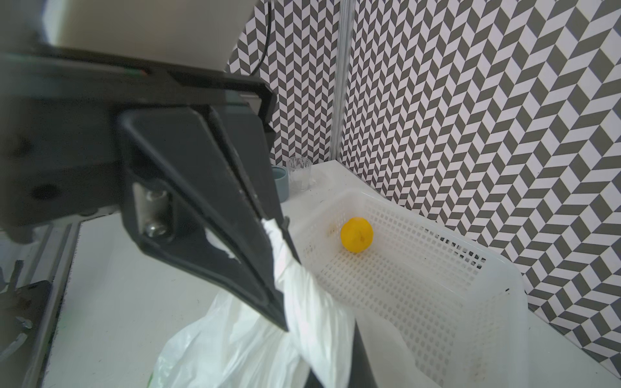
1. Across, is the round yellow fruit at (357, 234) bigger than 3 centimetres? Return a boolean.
True
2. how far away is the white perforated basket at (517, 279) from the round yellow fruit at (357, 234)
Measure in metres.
0.274 metres.
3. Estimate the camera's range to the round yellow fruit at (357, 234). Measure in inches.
18.4 inches.
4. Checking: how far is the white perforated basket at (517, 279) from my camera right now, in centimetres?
35.4 centimetres.
